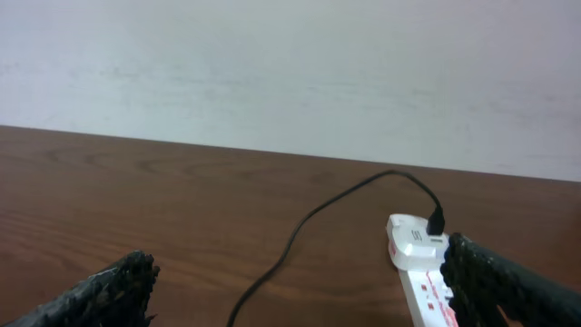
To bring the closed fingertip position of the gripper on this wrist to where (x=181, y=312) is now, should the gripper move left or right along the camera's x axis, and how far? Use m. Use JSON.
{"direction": "left", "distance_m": 0.110}

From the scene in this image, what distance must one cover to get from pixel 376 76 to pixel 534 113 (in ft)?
0.988

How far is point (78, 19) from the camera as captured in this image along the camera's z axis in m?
0.559

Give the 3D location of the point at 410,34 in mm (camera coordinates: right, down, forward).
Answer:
(213, -220, 508)

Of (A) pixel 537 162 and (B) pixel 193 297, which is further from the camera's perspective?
(A) pixel 537 162

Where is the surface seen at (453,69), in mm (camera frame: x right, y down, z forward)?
(298, -166, 525)

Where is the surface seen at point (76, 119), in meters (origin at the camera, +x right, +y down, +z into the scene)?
(-0.477, -0.096, 0.659)

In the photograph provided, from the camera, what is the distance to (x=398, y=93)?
0.556 meters

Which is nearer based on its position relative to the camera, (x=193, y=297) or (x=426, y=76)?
(x=193, y=297)

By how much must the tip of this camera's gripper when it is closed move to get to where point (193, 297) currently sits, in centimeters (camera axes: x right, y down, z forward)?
(-10.2, 11.2, 22.4)

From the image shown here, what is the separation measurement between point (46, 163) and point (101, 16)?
0.295 metres

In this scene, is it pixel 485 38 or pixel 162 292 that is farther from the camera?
pixel 485 38

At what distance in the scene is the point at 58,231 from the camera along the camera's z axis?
15.57 inches

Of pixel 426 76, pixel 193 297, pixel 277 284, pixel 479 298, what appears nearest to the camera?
pixel 479 298

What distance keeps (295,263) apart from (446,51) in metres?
0.443

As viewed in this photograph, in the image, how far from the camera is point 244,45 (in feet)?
1.795

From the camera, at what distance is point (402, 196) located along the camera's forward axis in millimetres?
516

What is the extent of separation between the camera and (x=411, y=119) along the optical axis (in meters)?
0.576

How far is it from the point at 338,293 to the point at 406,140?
0.374m

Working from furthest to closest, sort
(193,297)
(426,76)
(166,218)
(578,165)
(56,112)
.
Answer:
(56,112) → (578,165) → (426,76) → (166,218) → (193,297)

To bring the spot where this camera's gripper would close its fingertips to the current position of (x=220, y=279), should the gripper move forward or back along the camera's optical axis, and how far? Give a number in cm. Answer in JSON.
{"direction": "forward", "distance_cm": 24.7}

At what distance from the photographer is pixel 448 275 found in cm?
8.9

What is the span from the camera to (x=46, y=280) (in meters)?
0.328

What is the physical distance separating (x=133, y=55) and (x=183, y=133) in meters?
0.178

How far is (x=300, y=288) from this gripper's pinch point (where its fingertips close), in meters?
0.266

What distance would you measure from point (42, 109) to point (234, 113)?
0.446m

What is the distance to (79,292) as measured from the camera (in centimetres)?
6.9
